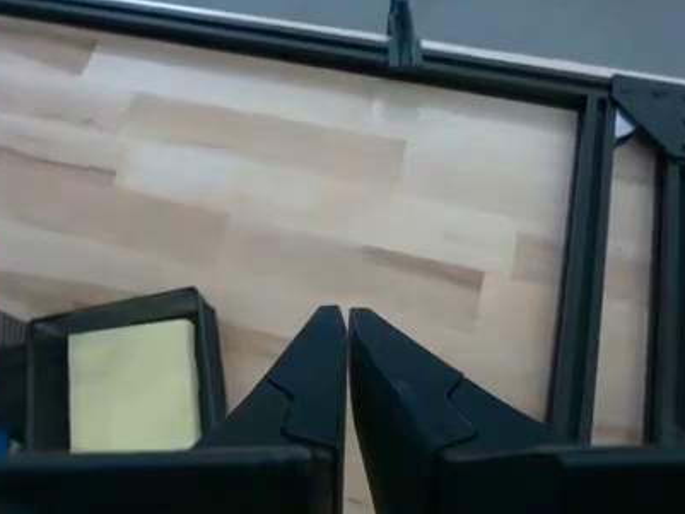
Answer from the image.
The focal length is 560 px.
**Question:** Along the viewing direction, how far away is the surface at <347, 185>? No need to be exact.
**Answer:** 41 cm, roughly.

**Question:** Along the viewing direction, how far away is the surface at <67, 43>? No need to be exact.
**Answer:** 46 cm, roughly.

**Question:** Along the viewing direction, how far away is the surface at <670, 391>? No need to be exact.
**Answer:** 34 cm, roughly.

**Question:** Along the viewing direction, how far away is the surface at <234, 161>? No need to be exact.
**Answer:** 42 cm, roughly.

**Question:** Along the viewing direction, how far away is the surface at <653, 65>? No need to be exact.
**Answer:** 159 cm, roughly.

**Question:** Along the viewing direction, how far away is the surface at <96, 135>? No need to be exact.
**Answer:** 43 cm, roughly.

